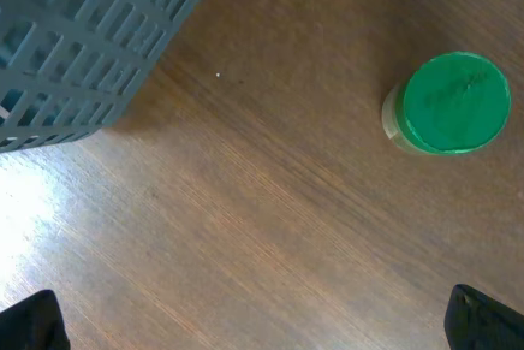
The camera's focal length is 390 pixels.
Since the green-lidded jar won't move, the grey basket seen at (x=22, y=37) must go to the right in the image to meet it.
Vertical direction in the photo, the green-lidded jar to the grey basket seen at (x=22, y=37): up.
